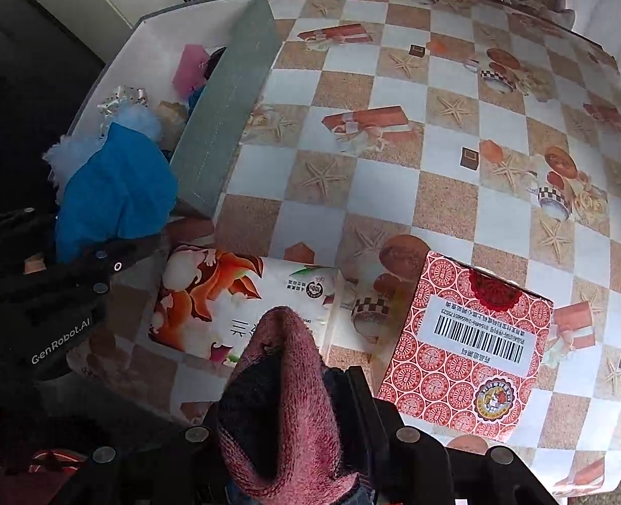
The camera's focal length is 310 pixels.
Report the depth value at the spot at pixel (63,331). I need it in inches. 3.6 in
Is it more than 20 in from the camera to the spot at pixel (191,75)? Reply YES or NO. NO
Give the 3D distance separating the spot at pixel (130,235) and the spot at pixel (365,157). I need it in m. 0.243 m
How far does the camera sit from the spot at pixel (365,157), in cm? 31.8 cm
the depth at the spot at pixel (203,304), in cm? 24.0 cm
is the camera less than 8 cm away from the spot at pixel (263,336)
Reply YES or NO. NO
